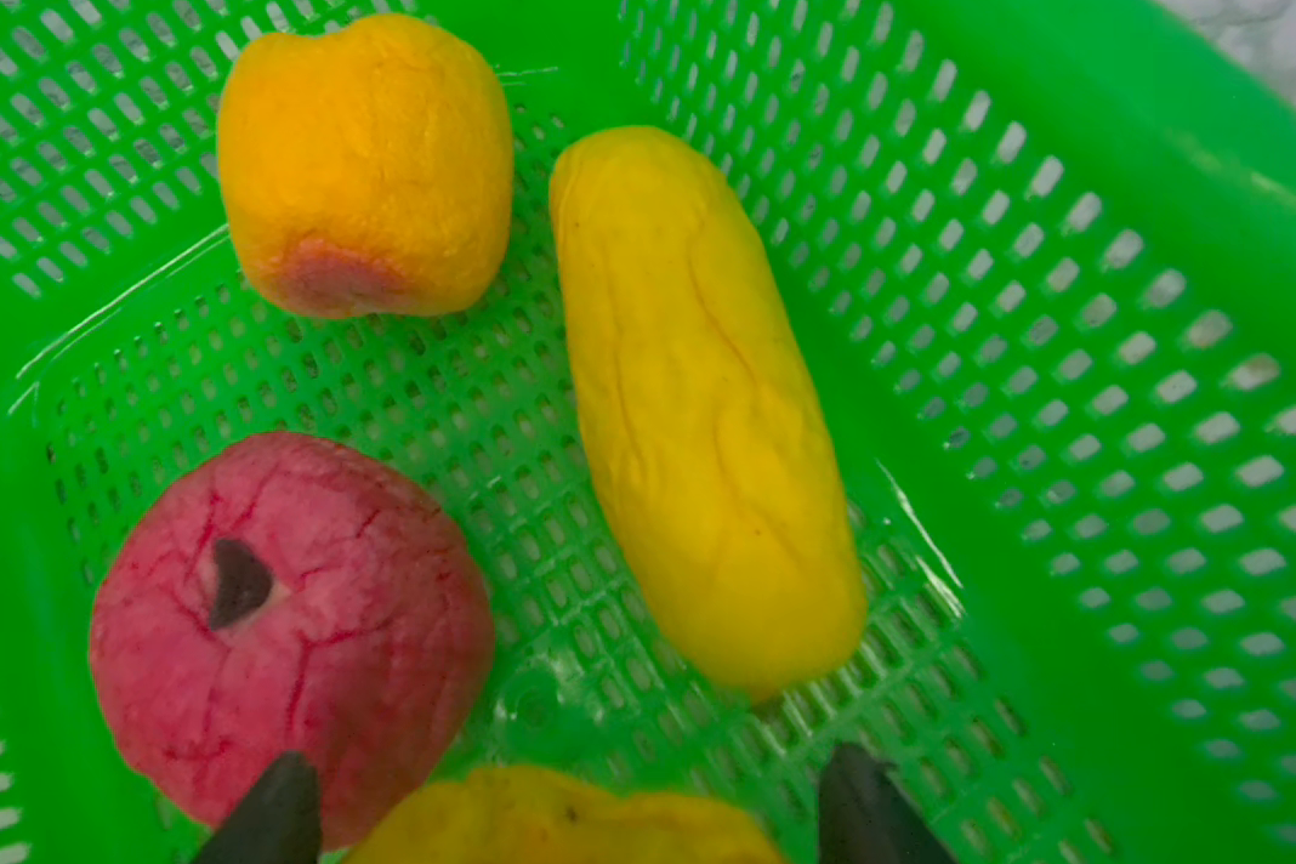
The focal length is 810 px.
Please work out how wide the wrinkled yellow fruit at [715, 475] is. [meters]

~0.044m

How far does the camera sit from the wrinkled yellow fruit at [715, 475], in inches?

~5.6in

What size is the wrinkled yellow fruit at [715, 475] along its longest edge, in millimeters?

~106mm

